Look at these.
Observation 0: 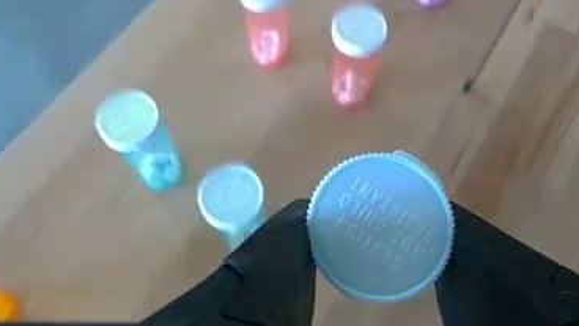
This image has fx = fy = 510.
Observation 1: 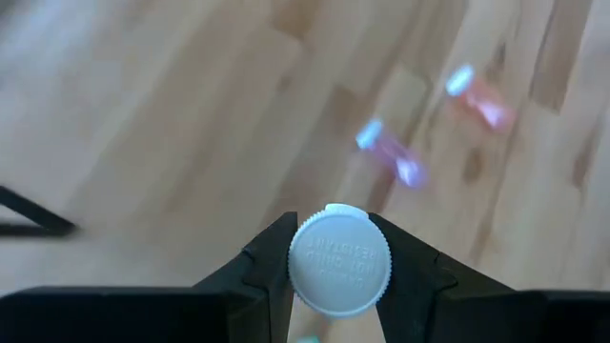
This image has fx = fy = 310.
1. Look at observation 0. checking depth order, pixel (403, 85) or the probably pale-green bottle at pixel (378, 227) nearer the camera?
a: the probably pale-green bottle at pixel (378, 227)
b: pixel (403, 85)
a: the probably pale-green bottle at pixel (378, 227)
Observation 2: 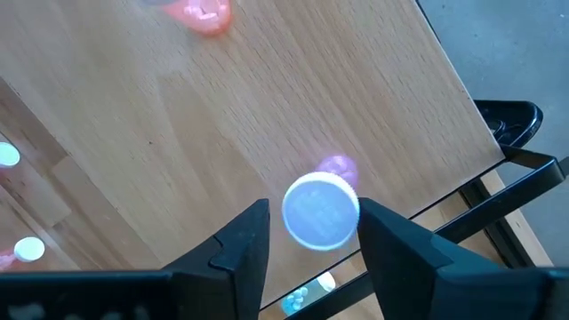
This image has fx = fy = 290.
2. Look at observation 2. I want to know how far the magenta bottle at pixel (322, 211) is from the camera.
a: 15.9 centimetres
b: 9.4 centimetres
b: 9.4 centimetres
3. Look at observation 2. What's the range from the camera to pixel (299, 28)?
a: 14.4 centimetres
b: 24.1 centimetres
a: 14.4 centimetres
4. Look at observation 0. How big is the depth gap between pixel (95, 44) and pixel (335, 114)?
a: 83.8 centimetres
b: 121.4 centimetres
b: 121.4 centimetres
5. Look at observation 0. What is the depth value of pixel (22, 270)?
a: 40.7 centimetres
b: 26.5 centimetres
b: 26.5 centimetres
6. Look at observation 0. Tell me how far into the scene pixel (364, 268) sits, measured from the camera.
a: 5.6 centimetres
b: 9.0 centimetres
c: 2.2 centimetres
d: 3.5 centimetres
b: 9.0 centimetres
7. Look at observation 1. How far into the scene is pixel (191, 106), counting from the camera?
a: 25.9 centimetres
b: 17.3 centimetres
a: 25.9 centimetres
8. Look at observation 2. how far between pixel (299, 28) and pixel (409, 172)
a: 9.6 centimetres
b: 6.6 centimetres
a: 9.6 centimetres
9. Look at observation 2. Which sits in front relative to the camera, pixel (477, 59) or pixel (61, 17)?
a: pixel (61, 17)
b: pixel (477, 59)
a: pixel (61, 17)
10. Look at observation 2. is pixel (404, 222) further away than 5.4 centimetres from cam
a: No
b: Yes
b: Yes
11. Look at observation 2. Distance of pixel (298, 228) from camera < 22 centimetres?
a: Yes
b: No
a: Yes
